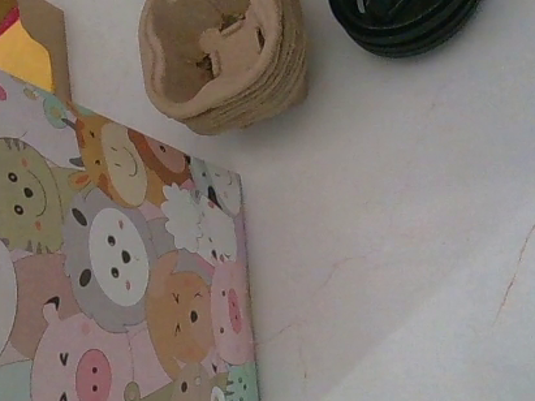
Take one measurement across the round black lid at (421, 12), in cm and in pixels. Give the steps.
Actual size ≈ 8.3 cm
Edge pixels: (332, 12), (474, 12)
Size in the image = 474 − 332 = 142 px
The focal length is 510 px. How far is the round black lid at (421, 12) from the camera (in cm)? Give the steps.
Distance = focal length × actual size ÷ size in the image = 510 × 8.3 ÷ 142 = 29.8 cm
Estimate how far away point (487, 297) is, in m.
0.29
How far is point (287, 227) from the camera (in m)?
0.37
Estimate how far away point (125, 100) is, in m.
0.47
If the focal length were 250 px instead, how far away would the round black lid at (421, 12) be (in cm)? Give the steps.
Distance = focal length × actual size ÷ size in the image = 250 × 8.3 ÷ 142 = 14.6 cm
